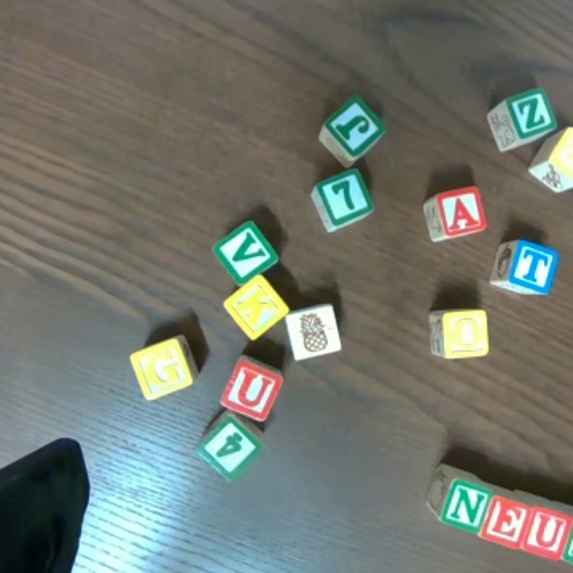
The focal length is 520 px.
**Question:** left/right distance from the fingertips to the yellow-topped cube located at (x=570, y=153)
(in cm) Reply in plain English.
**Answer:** The left-right offset of the yellow-topped cube located at (x=570, y=153) with respect to the end effector is 16.2 cm right.

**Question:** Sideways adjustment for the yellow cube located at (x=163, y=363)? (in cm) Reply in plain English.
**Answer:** Laterally, the yellow cube located at (x=163, y=363) lies away from the gripper tips by 10.2 cm left.

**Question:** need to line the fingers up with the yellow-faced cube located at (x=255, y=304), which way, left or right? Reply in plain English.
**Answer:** Compared with the jaws, the yellow-faced cube located at (x=255, y=304) is off to the left.

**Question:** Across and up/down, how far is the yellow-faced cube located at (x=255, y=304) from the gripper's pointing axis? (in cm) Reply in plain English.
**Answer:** In the gripper's own frame, pointing the fingers straight at the yellow-faced cube located at (x=255, y=304) calls for a shift of 4.7 cm left and 7.8 cm down.

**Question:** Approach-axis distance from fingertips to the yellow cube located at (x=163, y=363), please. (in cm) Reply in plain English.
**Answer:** Looking down the gripper's axis, the fingertips are behind the yellow cube located at (x=163, y=363) by 18.9 cm.

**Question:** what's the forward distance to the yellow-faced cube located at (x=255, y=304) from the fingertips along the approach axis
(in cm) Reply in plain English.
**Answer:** Along the tool axis, the yellow-faced cube located at (x=255, y=304) sits beyond the tool tip by 21.2 cm.

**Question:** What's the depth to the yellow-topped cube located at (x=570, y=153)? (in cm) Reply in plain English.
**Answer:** In camera coordinates, the yellow-topped cube located at (x=570, y=153) has a depth of 35.0 cm.

